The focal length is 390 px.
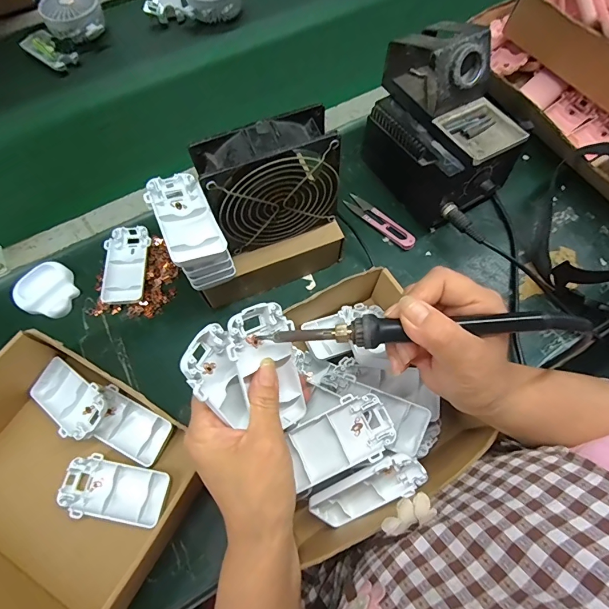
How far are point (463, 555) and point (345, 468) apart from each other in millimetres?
93

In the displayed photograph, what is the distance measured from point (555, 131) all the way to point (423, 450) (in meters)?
0.429

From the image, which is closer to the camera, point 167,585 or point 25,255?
point 167,585

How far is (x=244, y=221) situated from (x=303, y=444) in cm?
20.4

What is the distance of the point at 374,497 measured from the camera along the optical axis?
12.75 inches

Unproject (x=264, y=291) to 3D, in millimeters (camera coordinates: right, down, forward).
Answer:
(-46, -15, 445)

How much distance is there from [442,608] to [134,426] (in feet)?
0.968

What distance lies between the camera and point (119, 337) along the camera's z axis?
16.65 inches

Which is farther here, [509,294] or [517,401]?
[509,294]

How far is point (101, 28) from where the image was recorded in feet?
1.980

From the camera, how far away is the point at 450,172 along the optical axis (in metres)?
0.394

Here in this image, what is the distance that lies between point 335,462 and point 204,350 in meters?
0.136

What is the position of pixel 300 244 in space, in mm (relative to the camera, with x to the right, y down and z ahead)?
(-5, -63, 410)

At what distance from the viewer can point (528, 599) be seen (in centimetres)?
20.2

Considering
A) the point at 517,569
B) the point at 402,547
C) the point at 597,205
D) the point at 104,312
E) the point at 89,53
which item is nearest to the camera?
the point at 517,569

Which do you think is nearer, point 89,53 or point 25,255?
point 25,255

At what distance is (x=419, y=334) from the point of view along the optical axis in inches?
9.36

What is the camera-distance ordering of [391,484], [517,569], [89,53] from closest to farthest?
[517,569]
[391,484]
[89,53]

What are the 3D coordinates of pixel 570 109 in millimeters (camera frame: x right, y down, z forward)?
(375, -275, 546)

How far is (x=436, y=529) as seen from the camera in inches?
10.07

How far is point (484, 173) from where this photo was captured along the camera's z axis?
1.409 feet

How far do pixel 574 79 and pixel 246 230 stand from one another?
1.582 feet

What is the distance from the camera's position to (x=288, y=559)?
0.258m
